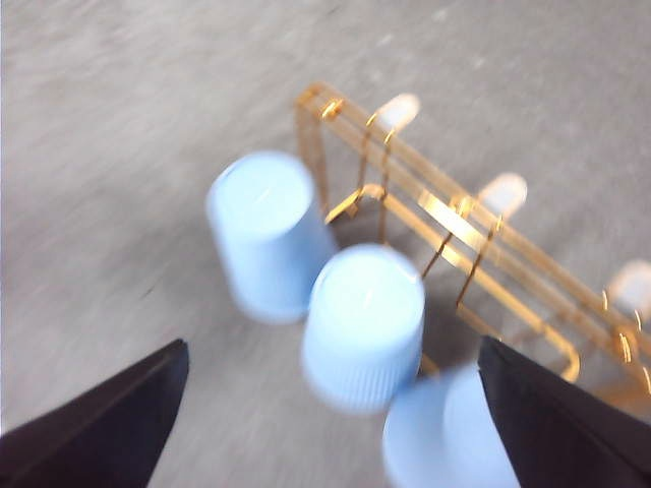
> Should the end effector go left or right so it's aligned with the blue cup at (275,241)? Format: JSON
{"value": "left"}
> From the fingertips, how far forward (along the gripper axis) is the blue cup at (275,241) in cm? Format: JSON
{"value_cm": 12.5}
